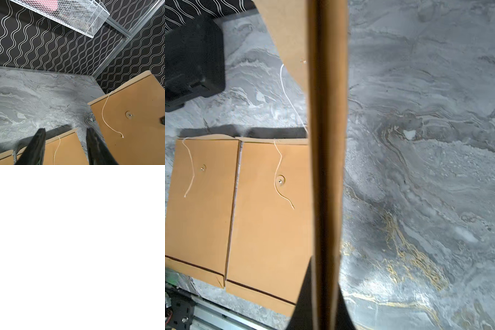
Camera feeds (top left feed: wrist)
the button at (129, 115) horizontal side vs hand - Right
fingertips to the button at (129, 115) along approach axis - 20.2 centimetres
